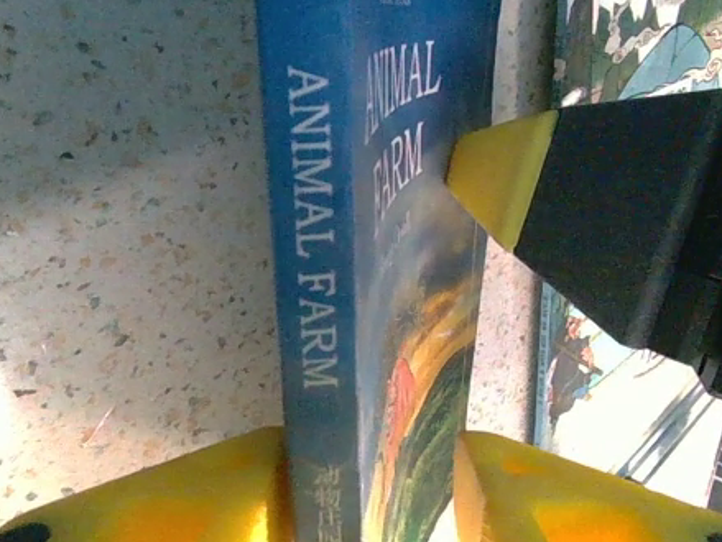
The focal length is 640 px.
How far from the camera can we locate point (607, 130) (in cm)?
14.0

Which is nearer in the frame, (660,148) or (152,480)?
(152,480)

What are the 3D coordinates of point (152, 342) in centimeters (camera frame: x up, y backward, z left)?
(-1.6, -14.5, 4.7)

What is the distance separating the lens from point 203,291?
0.15 meters

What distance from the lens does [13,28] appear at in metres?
0.11

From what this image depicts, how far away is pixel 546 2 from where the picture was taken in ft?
0.68

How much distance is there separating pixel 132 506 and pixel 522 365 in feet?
0.74

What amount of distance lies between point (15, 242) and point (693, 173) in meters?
0.14

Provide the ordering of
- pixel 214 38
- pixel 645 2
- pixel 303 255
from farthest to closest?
pixel 645 2, pixel 214 38, pixel 303 255

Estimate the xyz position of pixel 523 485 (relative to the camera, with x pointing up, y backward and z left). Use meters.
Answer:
(-0.024, -0.074, -0.019)

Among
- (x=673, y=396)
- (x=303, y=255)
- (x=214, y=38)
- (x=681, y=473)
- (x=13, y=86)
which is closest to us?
(x=303, y=255)

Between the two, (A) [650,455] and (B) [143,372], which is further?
(A) [650,455]

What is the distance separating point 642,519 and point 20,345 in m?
0.11

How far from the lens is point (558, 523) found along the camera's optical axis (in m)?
0.07

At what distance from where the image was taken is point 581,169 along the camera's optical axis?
14.3 centimetres

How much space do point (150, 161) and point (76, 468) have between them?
2.73 inches

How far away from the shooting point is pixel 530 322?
0.882 feet

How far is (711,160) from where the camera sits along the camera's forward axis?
13.4 cm

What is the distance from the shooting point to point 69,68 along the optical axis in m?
0.11

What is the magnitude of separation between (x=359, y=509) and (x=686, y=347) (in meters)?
0.10

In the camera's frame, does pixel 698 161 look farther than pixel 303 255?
Yes

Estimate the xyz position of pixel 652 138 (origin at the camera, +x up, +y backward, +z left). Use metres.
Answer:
(0.029, -0.137, -0.063)
